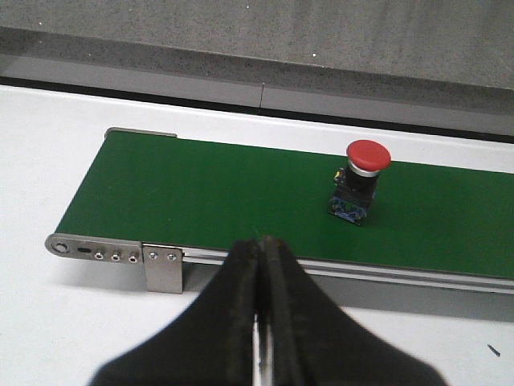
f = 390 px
Looking at the red button seen at (368,156), how wide is it (metres)? Return JSON. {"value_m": 0.036}
